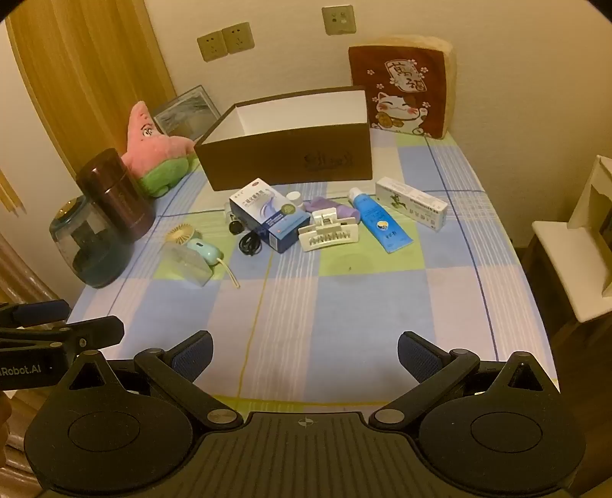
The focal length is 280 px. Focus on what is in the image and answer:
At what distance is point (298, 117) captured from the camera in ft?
2.183

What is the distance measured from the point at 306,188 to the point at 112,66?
2.029 feet

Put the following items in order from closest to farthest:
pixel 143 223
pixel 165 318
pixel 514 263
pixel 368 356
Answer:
pixel 368 356 → pixel 514 263 → pixel 165 318 → pixel 143 223

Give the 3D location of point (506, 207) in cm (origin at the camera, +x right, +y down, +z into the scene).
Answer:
(83.3, -24.1, 96.1)

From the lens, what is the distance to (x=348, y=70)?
69.0 cm

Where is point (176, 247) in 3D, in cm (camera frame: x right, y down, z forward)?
(-20.2, -2.7, 41.4)

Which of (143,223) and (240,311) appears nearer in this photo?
(240,311)

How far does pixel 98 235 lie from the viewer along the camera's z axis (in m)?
0.419

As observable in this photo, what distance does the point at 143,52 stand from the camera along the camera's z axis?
56.7 centimetres

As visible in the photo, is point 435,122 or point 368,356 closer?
point 368,356

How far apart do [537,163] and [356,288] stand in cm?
101.3

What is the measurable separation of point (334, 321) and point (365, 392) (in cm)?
9.6

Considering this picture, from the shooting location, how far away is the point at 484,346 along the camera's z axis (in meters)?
0.278

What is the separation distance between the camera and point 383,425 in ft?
0.177

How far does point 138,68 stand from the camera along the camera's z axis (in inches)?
22.32

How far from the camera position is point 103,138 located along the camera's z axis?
0.505 meters

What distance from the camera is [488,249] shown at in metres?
0.365

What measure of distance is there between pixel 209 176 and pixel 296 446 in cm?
59.7

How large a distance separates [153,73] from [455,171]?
86.9 cm

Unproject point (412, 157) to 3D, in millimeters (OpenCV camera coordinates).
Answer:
(226, -228, 547)

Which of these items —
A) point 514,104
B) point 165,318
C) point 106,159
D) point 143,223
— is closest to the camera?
point 165,318

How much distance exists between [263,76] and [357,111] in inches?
13.29

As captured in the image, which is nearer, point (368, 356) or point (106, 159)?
point (368, 356)
